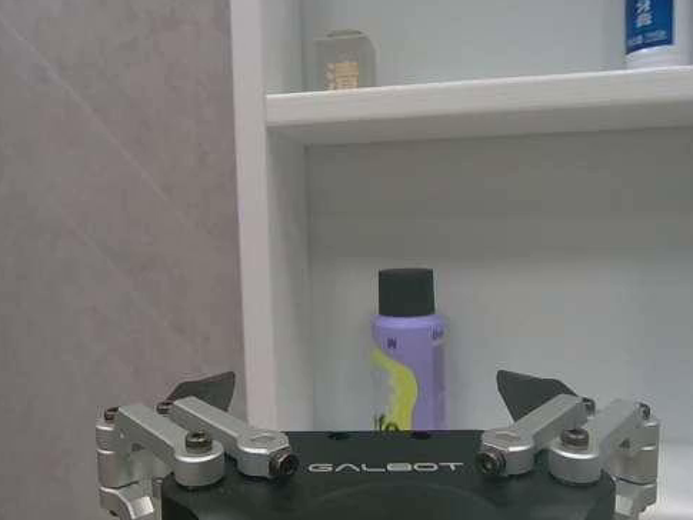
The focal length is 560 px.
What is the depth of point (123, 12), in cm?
42.4
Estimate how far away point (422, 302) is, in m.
0.333
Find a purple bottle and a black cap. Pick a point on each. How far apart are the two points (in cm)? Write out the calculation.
Purple bottle: at (407, 356), depth ≈ 32.8 cm
Black cap: at (407, 289), depth ≈ 33.1 cm
Gap in the image plane ≈ 3.9 cm
Depth gap = 33.1 - 32.8 = 0.3 cm
Straight-line distance = √(gap in the image plane² + depth gap²) = √(3.9² + 0.3²) = 3.9 cm
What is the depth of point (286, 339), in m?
0.339
